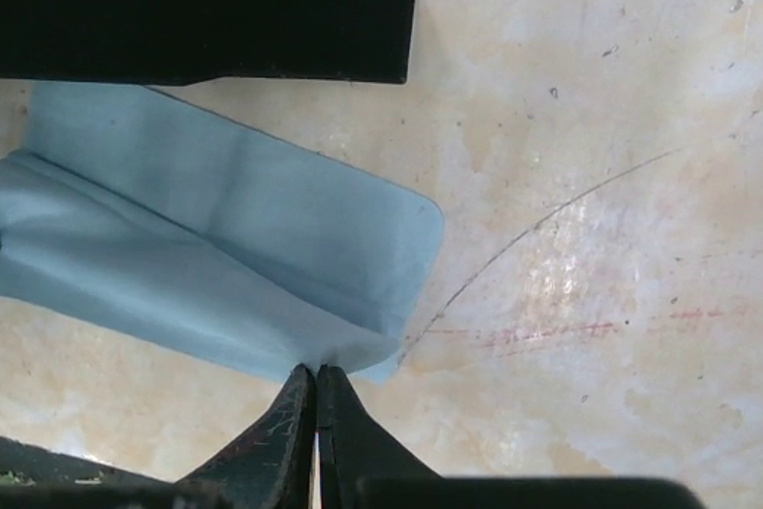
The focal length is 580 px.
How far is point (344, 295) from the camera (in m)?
0.18
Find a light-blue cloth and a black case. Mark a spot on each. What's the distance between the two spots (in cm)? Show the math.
Light-blue cloth: pixel (212, 235), depth ≈ 18.4 cm
Black case: pixel (145, 8), depth ≈ 15.5 cm
Gap in the image plane ≈ 6.0 cm
Depth gap = 18.4 - 15.5 = 2.9 cm
Total distance = √(gap in the image plane² + depth gap²) = √(6.0² + 2.9²) = 6.7 cm
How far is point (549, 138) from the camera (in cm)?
16.5
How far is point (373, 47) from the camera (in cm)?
14.3
